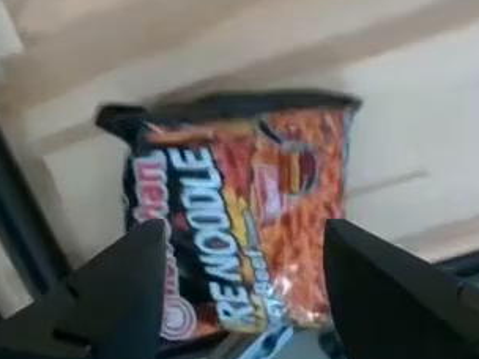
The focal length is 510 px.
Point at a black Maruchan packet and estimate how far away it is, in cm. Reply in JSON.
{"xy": [235, 162], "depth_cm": 22.6}
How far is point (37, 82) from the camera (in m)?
0.258
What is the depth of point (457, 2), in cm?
24.2
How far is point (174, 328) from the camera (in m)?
0.255
